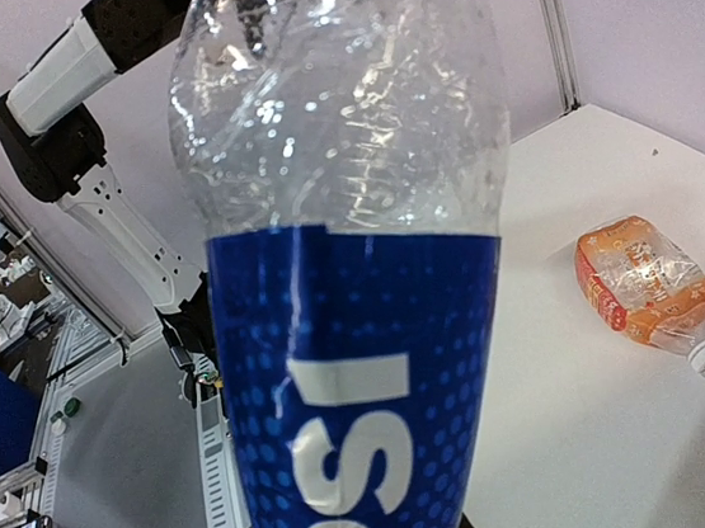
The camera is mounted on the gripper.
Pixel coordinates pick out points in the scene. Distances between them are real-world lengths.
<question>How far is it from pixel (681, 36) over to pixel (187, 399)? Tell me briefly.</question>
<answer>roughly 913 millimeters</answer>
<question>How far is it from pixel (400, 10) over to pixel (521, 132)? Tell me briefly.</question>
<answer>roughly 858 millimeters</answer>
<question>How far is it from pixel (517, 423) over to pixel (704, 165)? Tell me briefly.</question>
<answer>roughly 491 millimeters</answer>
